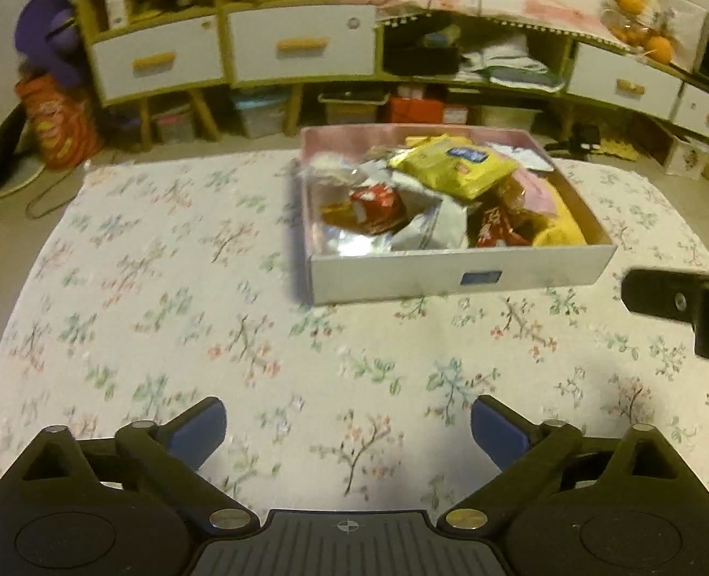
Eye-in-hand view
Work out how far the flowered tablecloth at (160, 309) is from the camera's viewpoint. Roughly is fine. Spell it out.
twenty-nine centimetres
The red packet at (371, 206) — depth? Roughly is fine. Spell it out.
thirty centimetres
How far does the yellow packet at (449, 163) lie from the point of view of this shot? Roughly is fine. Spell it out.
twenty-nine centimetres
